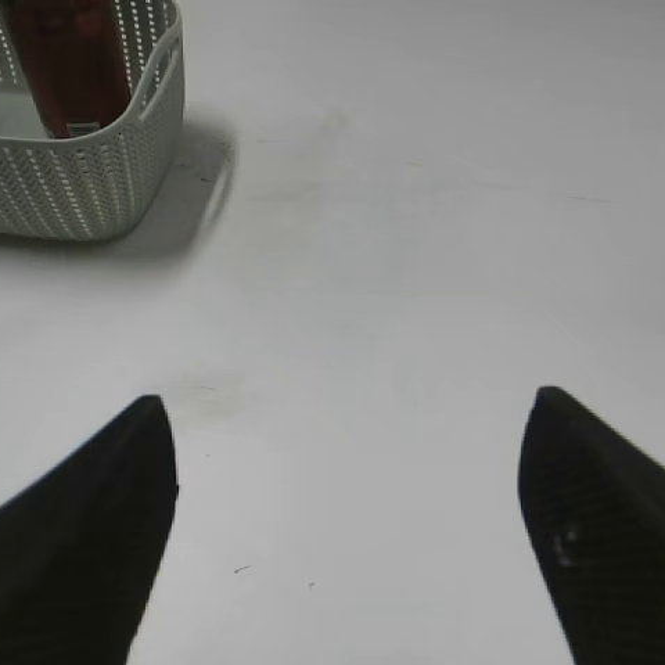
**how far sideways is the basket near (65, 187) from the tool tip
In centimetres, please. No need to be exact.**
left: 14 cm

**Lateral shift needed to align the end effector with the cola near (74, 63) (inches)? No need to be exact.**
left: 5 in

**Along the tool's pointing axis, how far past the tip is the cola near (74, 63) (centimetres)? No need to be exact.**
roughly 28 cm

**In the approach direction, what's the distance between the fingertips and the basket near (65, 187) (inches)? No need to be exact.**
roughly 10 in

